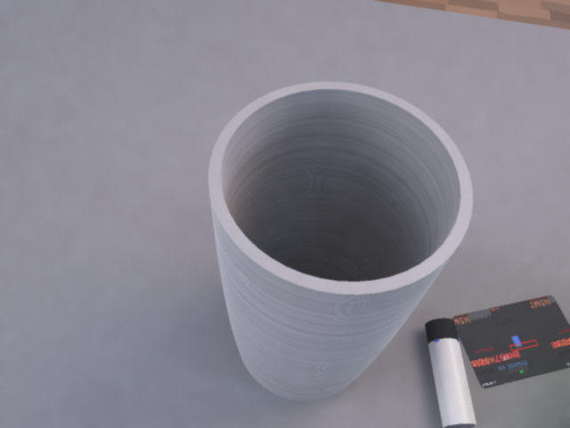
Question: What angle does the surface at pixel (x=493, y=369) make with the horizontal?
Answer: 0 degrees

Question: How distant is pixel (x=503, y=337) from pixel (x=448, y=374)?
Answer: 7 centimeters

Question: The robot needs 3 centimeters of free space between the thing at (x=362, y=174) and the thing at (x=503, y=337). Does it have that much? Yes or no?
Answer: yes

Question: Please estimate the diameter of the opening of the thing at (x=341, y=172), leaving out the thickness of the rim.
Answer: 10 centimeters

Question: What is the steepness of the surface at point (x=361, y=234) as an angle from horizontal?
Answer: 87 degrees

